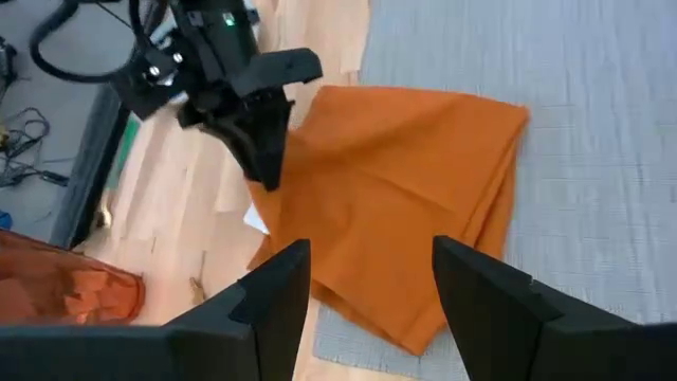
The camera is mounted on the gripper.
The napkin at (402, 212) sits 325 millimeters from the camera.
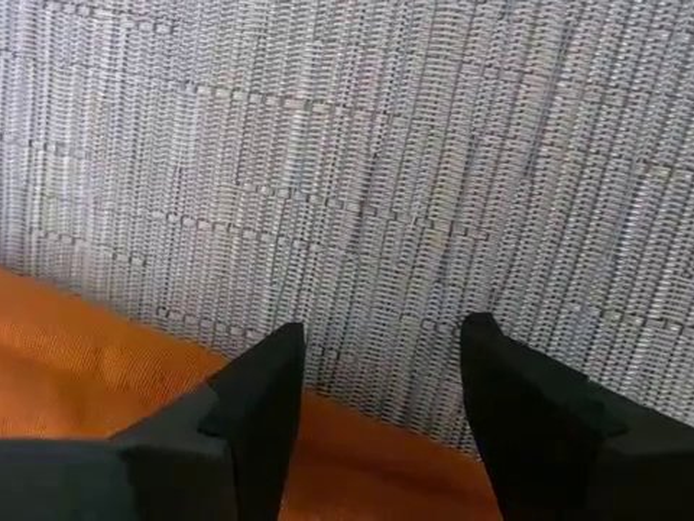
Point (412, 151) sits 99 millimeters from the camera.
